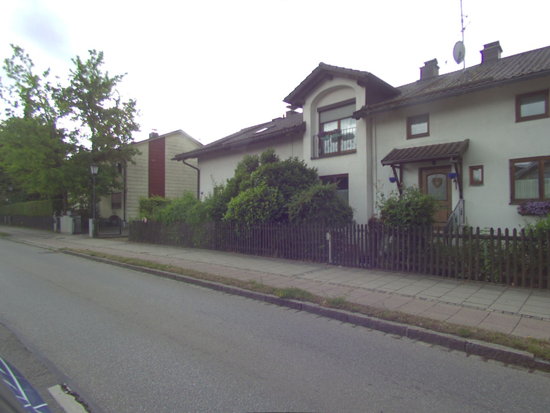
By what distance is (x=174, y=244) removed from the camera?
45.7 ft

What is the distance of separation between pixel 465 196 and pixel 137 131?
79.9 feet

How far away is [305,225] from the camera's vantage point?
30.9ft

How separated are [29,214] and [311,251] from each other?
103 feet

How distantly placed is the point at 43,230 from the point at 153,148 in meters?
10.5

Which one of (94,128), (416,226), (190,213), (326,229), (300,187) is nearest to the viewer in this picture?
(416,226)

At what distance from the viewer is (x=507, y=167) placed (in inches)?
382

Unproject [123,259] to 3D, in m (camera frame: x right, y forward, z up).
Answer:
(-4.45, 10.25, -1.52)

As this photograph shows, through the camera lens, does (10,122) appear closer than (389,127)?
No

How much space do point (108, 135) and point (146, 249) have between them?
17790 mm

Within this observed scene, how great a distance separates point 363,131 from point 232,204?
17.9 feet

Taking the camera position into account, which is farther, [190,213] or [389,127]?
[190,213]

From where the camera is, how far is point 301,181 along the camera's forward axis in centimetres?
1217

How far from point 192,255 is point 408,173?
7.77m

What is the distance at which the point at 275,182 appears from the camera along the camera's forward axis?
11965mm

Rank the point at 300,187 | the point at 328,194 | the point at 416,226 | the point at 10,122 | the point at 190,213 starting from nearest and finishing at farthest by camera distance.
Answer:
the point at 416,226, the point at 328,194, the point at 300,187, the point at 190,213, the point at 10,122

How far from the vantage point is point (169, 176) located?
1213 inches

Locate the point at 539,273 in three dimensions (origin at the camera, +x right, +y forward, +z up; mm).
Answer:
(4626, 5864, -1141)

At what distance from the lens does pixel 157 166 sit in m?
30.1

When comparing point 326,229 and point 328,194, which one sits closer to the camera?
point 326,229

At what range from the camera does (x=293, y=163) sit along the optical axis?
12.8 m

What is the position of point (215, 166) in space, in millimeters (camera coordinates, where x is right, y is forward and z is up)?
(-3367, 19660, 2247)

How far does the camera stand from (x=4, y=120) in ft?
83.0
